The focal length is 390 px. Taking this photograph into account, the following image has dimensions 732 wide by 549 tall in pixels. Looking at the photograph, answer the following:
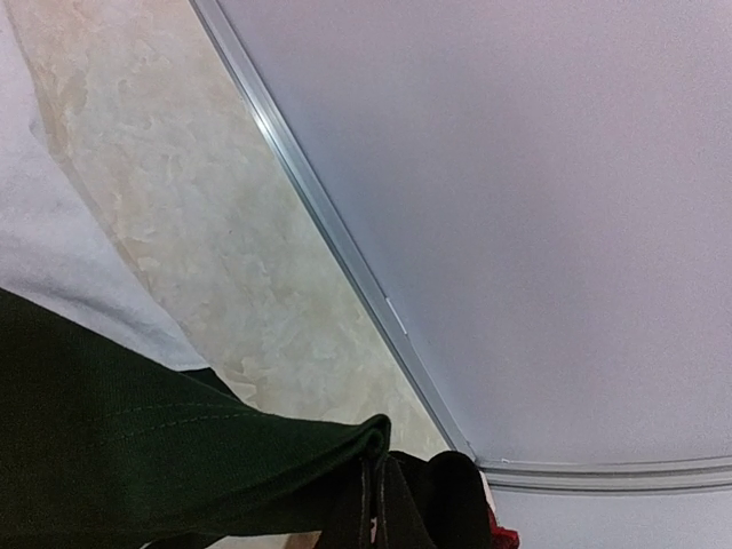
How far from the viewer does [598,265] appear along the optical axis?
0.809ft

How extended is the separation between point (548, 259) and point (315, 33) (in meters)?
0.23

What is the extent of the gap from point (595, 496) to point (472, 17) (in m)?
0.51

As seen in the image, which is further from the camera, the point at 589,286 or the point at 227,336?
the point at 589,286

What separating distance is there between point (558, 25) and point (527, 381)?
0.30 meters

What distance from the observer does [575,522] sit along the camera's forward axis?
1.157 feet

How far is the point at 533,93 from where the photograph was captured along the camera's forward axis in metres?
0.20

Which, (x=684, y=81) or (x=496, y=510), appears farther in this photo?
(x=496, y=510)

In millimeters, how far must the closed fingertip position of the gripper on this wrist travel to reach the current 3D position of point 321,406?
179

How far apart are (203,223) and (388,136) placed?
140 mm

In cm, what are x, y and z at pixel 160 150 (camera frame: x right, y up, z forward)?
(-12.0, 7.1, 19.7)

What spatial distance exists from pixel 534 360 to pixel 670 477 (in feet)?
0.81

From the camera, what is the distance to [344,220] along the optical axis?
0.33 meters

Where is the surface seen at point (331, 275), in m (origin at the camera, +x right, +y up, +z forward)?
(-0.028, -0.001, 0.292)

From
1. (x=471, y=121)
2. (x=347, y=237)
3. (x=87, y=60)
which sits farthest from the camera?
(x=347, y=237)

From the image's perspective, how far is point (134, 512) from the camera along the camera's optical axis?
8.5cm

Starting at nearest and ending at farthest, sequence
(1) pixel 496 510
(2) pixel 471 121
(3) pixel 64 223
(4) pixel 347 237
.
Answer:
(3) pixel 64 223 < (2) pixel 471 121 < (4) pixel 347 237 < (1) pixel 496 510

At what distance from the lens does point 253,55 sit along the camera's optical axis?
0.27m

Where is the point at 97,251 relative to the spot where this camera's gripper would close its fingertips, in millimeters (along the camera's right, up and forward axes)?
(-127, 63, 58)

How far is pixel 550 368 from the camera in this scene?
1.055ft

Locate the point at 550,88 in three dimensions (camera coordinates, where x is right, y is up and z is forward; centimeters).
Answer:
(10.9, 11.0, 19.7)

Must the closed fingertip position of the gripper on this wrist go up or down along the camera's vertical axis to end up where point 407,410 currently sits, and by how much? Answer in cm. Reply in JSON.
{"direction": "down", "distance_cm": 7.2}

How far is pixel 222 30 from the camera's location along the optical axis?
243 millimetres

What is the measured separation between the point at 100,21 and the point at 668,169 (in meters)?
0.36

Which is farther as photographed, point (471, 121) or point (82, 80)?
point (471, 121)

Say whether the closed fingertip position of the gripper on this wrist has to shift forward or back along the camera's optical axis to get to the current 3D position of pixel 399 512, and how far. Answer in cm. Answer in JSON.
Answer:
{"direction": "back", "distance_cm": 3.1}

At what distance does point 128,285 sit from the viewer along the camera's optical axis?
0.16 meters
